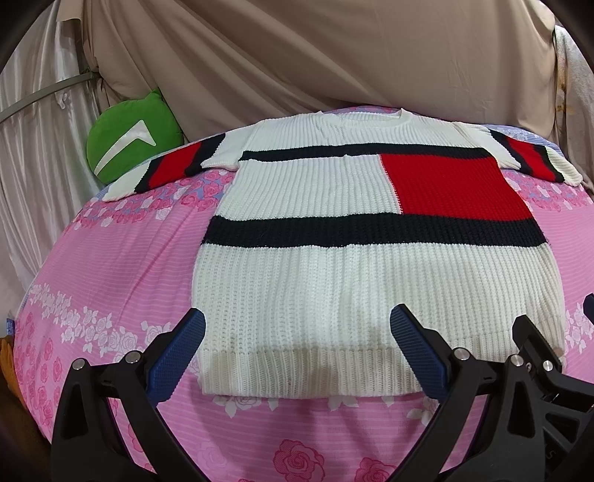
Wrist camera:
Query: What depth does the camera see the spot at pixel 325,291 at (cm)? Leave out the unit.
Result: 18.0
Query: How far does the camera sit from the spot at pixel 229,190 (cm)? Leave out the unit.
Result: 28.3
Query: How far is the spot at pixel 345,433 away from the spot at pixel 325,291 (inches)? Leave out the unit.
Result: 4.4
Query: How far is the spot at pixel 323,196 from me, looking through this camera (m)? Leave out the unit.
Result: 0.257
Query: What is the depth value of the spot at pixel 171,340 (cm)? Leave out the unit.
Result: 7.8
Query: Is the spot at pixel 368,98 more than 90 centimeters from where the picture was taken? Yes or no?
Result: no
